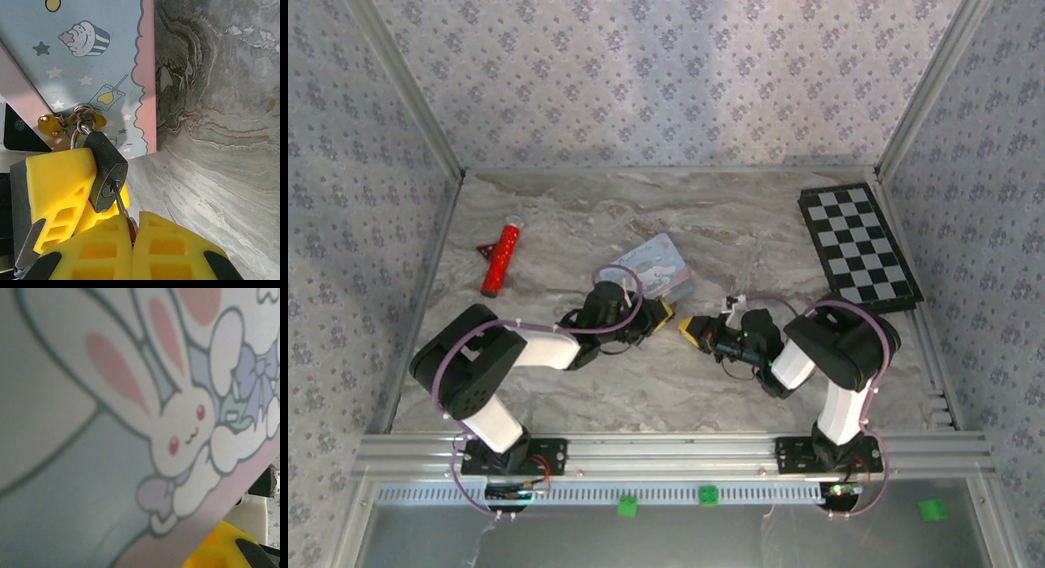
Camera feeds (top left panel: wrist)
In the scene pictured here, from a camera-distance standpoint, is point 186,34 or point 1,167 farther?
point 1,167

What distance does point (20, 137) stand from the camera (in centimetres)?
17.3

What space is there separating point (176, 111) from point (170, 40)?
0.049m

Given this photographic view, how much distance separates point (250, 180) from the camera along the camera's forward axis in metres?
0.101

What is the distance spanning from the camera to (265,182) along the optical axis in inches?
3.68

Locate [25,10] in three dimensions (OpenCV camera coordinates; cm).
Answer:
(-4.2, -4.8, 8.2)

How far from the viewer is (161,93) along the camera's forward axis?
18.3 centimetres

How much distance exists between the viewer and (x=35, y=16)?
0.084m

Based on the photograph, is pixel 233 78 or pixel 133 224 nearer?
pixel 133 224

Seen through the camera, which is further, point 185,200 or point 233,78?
point 185,200

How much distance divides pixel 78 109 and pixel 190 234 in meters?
0.085

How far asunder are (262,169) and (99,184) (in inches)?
2.76

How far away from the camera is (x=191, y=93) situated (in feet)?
0.458

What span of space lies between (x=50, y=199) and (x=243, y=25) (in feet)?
0.367

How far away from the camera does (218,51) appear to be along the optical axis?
111mm

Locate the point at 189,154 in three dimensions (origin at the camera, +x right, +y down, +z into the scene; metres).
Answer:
(0.032, 0.010, 0.151)

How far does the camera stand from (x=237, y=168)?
10.9 centimetres

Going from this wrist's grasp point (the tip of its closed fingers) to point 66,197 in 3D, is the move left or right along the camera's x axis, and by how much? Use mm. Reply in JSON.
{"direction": "left", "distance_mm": 31}

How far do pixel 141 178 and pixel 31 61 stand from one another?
0.196m

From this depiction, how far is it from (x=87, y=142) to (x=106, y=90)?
1.16 inches

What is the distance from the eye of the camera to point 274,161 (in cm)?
8.8

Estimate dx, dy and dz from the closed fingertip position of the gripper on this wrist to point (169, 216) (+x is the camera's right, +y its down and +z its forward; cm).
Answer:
(2.8, 3.1, 10.6)

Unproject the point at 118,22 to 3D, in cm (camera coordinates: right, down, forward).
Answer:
(-0.9, -4.9, 9.4)

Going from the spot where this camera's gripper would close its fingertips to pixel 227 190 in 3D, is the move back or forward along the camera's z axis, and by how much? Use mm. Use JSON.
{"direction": "forward", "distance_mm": 24}

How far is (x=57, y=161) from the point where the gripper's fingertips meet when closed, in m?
0.048

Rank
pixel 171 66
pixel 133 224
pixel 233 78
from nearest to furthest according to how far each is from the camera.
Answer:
pixel 133 224 < pixel 233 78 < pixel 171 66

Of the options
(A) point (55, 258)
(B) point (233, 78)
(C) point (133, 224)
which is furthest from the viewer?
(B) point (233, 78)
